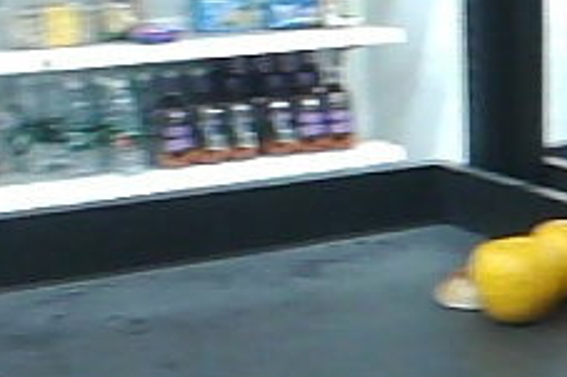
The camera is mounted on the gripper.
<question>Can the hand, opened 46 mm, get around the lemon @ [515, 275]? Reply YES or NO.</question>
<answer>NO</answer>
<question>From the camera, how far is the lemon @ [515, 275]?</question>
<answer>around 1065 mm</answer>
